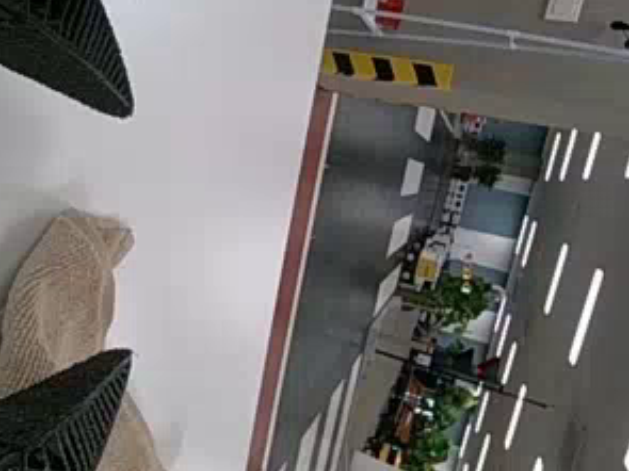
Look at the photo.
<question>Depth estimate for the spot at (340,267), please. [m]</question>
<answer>4.29 m.</answer>
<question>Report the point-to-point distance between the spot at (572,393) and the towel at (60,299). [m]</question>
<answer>Close to 6.50 m.</answer>
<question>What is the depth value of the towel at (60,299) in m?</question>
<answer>It's about 0.25 m away.</answer>
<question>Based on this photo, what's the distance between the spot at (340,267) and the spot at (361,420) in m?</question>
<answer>Estimated: 4.35 m.</answer>
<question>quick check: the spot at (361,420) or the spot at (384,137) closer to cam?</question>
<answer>The spot at (384,137) is closer.</answer>
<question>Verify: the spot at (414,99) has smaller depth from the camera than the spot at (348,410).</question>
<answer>Yes</answer>
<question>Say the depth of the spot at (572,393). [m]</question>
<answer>That's 5.55 m.</answer>
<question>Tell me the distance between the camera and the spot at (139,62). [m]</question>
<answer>Somewhere near 0.29 m.</answer>
